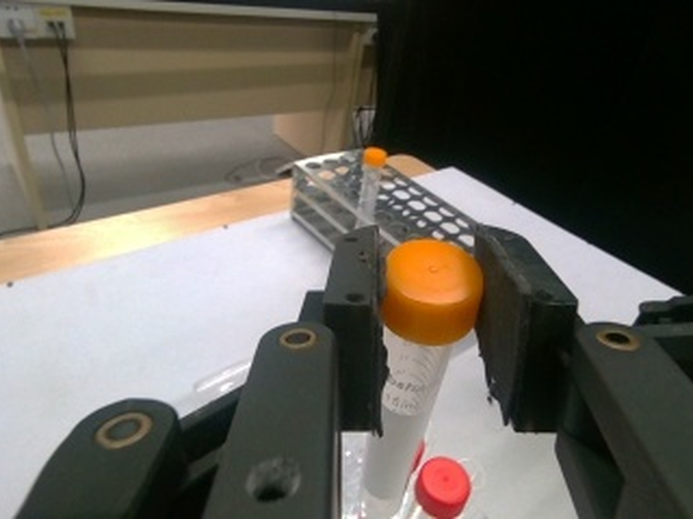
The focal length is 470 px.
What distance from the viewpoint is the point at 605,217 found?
1.143 meters

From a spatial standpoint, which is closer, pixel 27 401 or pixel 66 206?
pixel 27 401

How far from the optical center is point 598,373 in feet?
0.205

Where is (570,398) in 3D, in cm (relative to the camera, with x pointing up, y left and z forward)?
(-2.3, -3.7, 7.4)

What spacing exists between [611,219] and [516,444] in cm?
98.0

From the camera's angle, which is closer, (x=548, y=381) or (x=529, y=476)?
(x=548, y=381)

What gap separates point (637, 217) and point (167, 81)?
1431 millimetres

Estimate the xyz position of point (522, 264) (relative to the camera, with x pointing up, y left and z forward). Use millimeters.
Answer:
(-1, -34, 87)

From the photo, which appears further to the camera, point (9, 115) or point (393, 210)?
point (9, 115)

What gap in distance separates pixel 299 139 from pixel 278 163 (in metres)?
0.208

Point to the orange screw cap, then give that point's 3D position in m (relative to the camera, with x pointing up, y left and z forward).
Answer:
(434, 293), at (-0.007, -0.018, 0.097)

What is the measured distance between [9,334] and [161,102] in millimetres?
1369

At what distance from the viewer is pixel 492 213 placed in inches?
25.54

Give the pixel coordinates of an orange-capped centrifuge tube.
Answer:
(412, 375)

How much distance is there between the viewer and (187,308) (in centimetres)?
42.1

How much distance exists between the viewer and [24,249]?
48.8 cm

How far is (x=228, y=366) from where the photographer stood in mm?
373

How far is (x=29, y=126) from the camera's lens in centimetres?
139.2

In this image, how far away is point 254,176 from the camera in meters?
2.166
